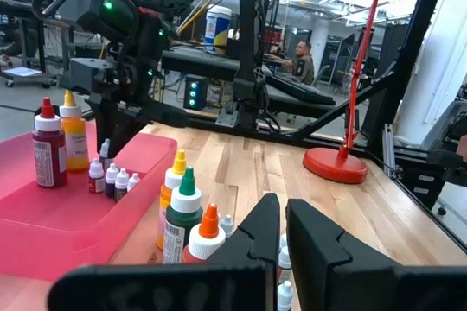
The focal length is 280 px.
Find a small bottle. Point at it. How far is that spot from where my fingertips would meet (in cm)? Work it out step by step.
Where the fingertips would meet: pixel (286, 207), depth ~ 11.0 cm
Small bottle: pixel (48, 137), depth ~ 36.6 cm
Ahead = object depth - fingertip depth = 36.6 - 11.0 = 25.6 cm
Right of the fingertips ~ -28.9 cm
Down from the fingertips ~ -4.6 cm
Straight-line distance = sqrt(ahead**2 + right**2 + down**2) = sqrt(25.6**2 + (-28.9)**2 + (-4.6)**2) = 38.9 cm
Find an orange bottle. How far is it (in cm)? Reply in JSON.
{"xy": [207, 238], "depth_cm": 21.2}
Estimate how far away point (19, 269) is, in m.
0.260
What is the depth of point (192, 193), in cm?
26.7
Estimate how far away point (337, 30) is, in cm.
382.0
